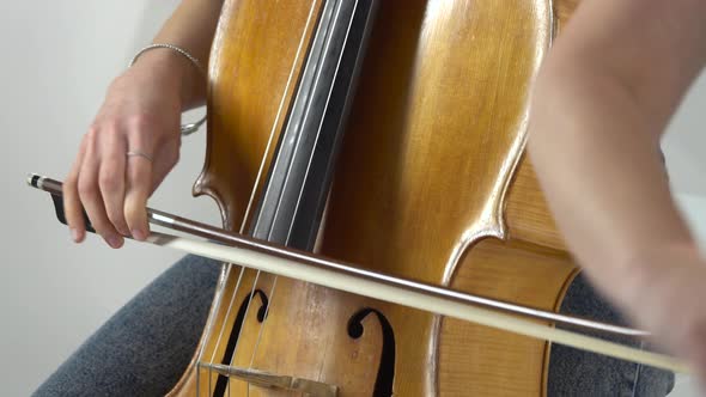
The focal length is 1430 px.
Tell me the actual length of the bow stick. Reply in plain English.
Tip to tip, the bow stick measures about 0.65 m.
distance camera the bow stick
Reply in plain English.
By my estimate, the bow stick is 1.35 m from the camera.
